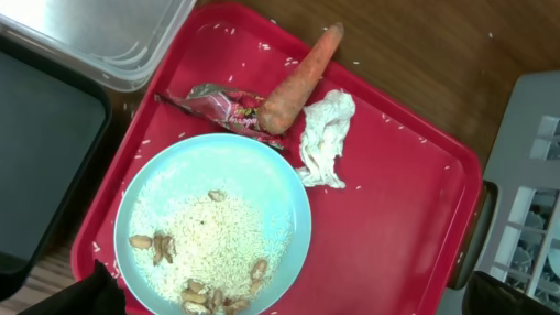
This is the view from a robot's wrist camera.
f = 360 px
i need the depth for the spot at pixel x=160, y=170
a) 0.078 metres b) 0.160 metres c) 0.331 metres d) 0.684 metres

c) 0.331 metres

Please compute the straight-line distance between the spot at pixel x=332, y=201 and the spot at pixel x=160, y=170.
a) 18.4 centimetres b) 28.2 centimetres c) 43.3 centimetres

a) 18.4 centimetres

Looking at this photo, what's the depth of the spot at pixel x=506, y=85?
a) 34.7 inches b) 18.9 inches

b) 18.9 inches

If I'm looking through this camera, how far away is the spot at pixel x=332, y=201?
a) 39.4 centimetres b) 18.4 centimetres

a) 39.4 centimetres

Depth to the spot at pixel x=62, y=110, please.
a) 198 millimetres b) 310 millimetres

b) 310 millimetres

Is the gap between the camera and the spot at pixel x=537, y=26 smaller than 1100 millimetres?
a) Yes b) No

a) Yes

